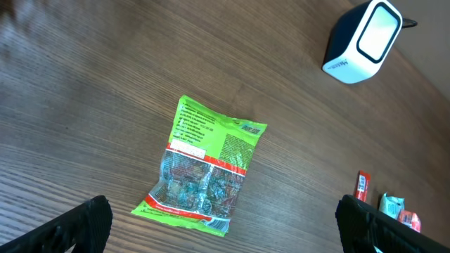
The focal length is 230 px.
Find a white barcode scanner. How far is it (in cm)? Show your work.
Pixel: (366, 30)
Endpoints: (335, 25), (386, 53)
Size in the image = √((386 − 335)² + (53 − 25)²) = 58 px
True size ≈ 10.0 cm
Depth = focal length × true size / size in the image = 230 × 10.0 / 58 = 39.7 cm
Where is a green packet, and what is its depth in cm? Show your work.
Pixel: (190, 201)
Endpoints: (178, 225), (219, 114)
Size in the image = √((219 − 178)² + (225 − 114)²) = 118 px
True size ≈ 15.8 cm
Depth = focal length × true size / size in the image = 230 × 15.8 / 118 = 30.8 cm
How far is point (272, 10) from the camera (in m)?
0.384
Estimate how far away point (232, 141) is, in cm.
32.2
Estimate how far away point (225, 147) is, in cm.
31.6
